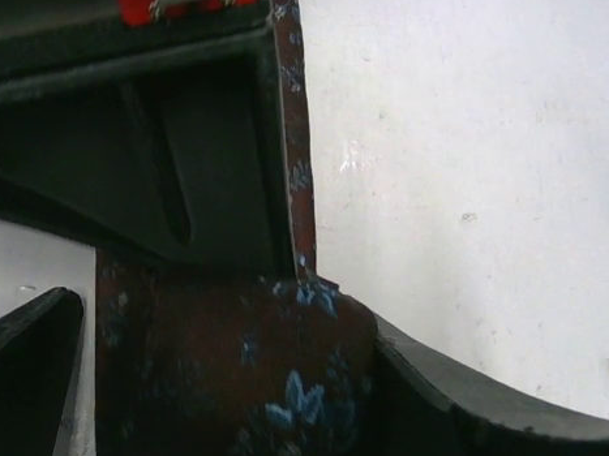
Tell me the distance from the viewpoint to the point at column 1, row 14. It's about 72 millimetres away.
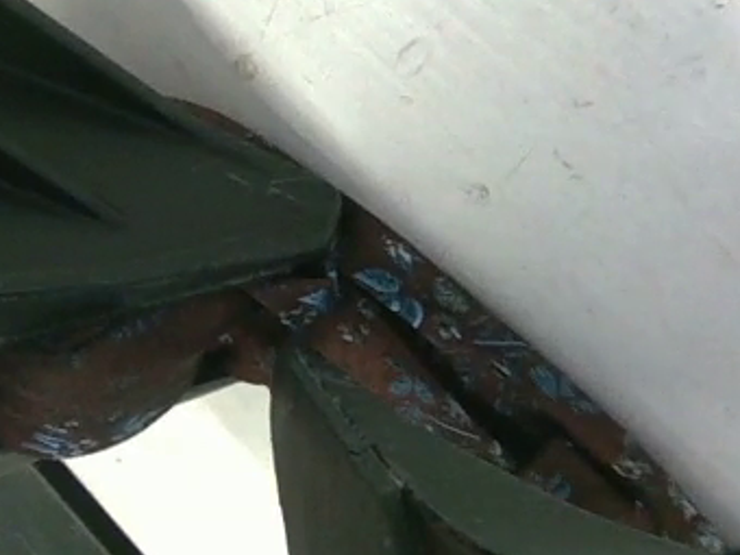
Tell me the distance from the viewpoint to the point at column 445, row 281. It's about 153 millimetres away.
